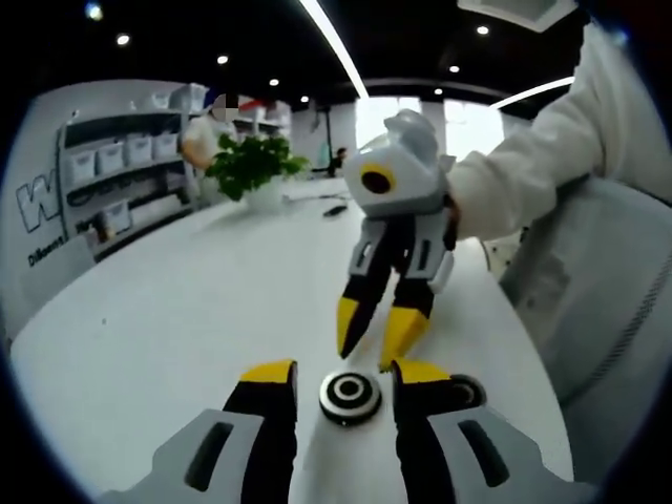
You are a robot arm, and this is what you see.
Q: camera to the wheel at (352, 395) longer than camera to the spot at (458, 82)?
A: No.
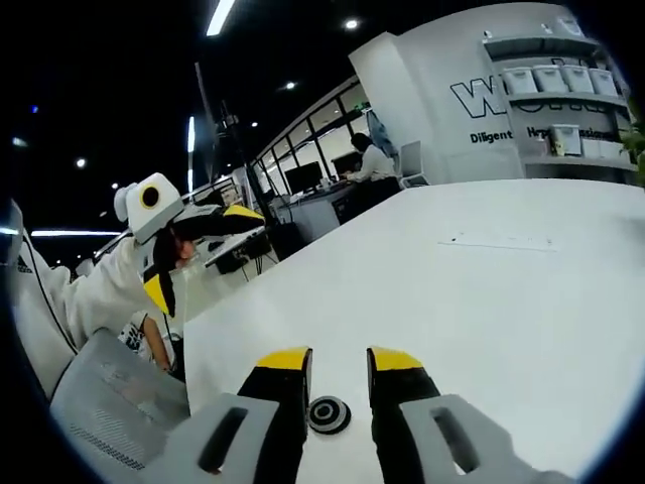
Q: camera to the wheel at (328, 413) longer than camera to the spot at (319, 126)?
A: No.
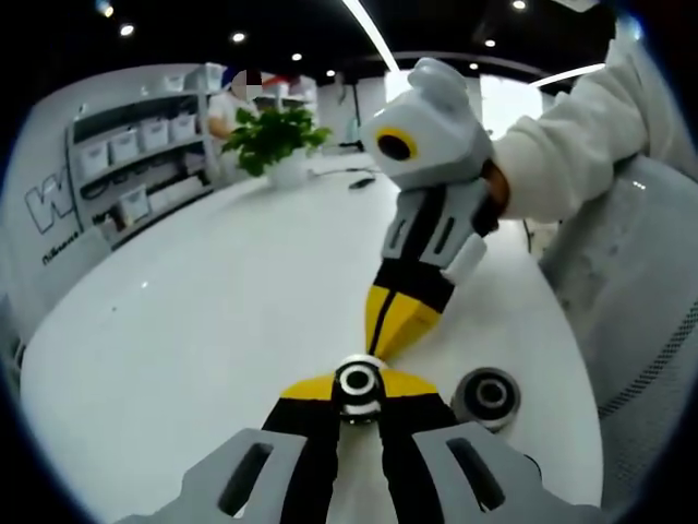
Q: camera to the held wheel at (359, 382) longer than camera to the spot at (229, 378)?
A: No.
